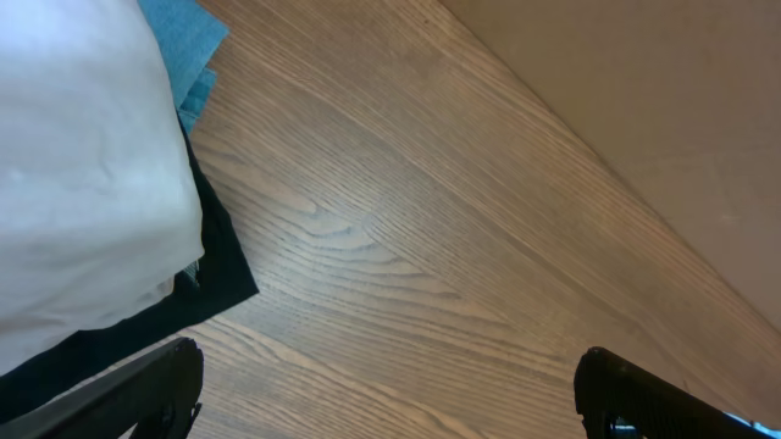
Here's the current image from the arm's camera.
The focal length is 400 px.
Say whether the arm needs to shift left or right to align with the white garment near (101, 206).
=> left
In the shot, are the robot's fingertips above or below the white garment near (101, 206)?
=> below
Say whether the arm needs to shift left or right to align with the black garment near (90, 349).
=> left
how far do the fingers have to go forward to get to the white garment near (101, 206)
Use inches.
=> 4 in
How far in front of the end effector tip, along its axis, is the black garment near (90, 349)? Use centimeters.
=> 13 cm
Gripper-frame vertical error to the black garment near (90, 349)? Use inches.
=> down by 5 in
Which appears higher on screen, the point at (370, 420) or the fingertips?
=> the fingertips
